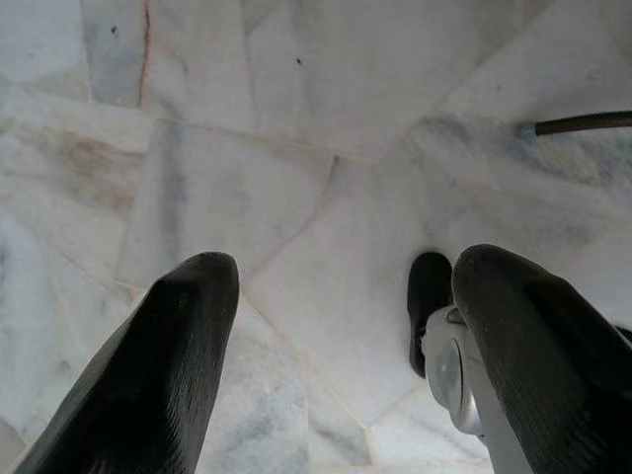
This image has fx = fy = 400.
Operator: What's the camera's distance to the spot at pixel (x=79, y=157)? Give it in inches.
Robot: 29.7 in.
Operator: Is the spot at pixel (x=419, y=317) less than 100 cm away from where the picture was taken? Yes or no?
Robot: Yes.
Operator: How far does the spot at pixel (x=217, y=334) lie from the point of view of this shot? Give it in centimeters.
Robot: 8.3 cm.
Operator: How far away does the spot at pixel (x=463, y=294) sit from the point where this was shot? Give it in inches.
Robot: 3.9 in.
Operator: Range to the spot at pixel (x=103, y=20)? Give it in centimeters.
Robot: 75.7 cm.
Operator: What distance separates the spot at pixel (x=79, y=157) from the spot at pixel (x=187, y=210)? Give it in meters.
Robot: 0.246 m.
